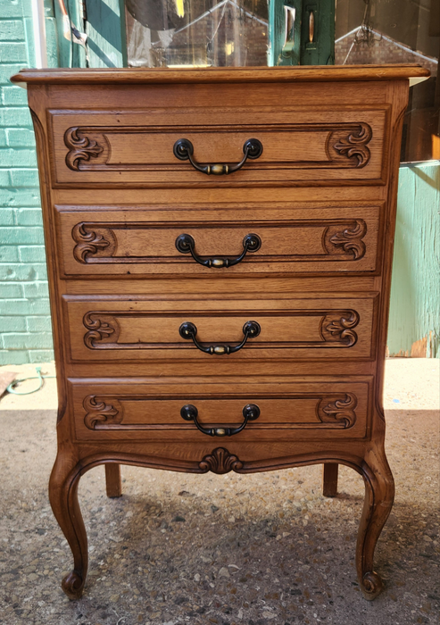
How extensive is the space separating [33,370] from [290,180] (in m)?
2.12

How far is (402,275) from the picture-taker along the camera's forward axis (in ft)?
9.06

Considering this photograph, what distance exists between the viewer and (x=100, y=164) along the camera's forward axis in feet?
3.43

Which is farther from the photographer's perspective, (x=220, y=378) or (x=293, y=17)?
(x=293, y=17)

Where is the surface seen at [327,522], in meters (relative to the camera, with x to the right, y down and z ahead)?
(0.33, 0.65, 1.57)

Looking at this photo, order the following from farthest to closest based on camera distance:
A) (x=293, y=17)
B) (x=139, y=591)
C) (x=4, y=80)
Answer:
(x=4, y=80)
(x=293, y=17)
(x=139, y=591)

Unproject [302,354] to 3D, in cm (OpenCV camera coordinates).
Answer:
(18, 9, 113)

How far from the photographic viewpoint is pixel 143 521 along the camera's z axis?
1.59 metres

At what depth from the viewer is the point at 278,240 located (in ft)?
3.54

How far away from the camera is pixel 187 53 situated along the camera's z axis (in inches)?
84.0

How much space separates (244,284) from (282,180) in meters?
0.23

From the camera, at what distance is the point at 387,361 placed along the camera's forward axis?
2846 millimetres

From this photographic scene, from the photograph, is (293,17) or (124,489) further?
(293,17)

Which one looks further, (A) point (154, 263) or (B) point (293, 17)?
(B) point (293, 17)

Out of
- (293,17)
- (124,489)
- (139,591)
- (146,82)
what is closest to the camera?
(146,82)

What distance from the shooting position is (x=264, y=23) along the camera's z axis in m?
2.13

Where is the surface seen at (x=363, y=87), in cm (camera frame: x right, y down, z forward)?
(29, -45, 101)

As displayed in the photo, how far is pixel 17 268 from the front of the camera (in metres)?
2.69

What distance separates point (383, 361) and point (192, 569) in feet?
2.57

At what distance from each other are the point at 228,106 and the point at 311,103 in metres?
0.17

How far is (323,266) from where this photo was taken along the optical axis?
3.57 ft

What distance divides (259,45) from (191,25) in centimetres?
30

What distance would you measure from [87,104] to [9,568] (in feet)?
4.00
